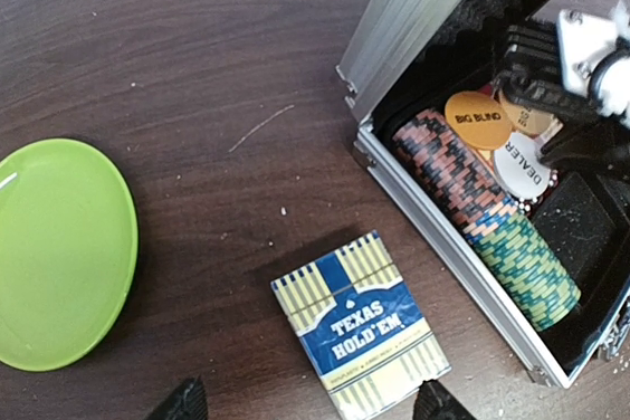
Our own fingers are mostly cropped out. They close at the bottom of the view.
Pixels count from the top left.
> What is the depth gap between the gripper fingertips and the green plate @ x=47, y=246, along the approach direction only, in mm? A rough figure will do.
Approx. 113 mm.
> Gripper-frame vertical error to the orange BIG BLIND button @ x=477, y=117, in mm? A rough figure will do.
In the gripper's frame, the vertical correction needed to align with the orange BIG BLIND button @ x=477, y=117 is 47 mm up.
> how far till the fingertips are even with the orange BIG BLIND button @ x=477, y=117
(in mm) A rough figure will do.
Around 169 mm forward.
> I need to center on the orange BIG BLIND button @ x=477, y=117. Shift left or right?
For the orange BIG BLIND button @ x=477, y=117, it's right.
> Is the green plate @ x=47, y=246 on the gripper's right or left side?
From what I can see, left.
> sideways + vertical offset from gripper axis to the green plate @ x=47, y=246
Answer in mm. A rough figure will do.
To line the gripper up with the green plate @ x=47, y=246 in its own frame, it should move 173 mm left and 22 mm down.
